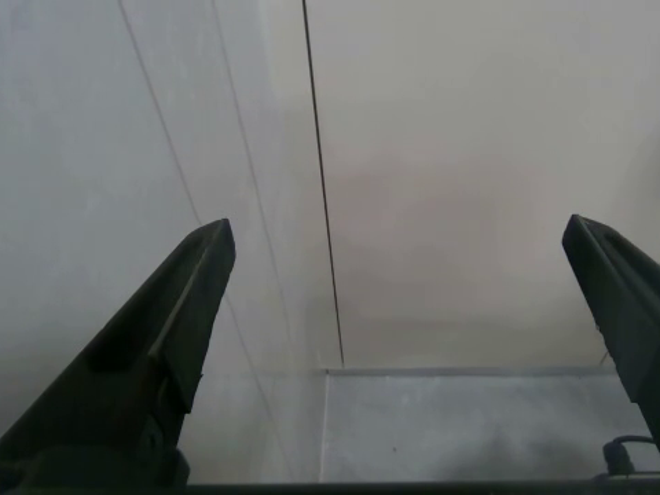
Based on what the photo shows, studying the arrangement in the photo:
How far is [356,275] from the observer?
23.67 inches

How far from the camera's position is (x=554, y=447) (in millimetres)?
663

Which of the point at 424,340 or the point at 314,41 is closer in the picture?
the point at 314,41

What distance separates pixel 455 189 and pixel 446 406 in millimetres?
401

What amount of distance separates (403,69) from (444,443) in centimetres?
55.3

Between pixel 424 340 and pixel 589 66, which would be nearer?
pixel 589 66

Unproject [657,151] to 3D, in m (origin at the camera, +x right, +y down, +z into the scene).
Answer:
(0.351, -0.103, 0.449)

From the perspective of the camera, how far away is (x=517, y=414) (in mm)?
703

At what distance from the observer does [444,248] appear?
1.817ft

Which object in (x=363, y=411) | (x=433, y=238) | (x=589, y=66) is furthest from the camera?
(x=363, y=411)

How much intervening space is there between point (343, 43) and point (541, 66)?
0.184 m

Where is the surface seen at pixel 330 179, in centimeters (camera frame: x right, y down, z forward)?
(0.1, -7.5, 50.0)

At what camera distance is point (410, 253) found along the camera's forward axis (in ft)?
1.856

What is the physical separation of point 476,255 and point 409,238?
9.1 cm

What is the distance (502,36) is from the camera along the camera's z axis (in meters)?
0.385

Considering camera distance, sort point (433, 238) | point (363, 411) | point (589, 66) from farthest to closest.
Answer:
point (363, 411) → point (433, 238) → point (589, 66)

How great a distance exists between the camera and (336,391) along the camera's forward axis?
2.461 feet

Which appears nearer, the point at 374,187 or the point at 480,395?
the point at 374,187

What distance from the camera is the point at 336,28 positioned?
1.285 feet

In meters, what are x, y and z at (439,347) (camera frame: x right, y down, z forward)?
(0.176, 0.161, 0.707)

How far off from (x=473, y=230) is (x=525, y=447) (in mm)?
381

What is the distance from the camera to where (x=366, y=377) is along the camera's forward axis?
0.768 metres

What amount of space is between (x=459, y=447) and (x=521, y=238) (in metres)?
0.352
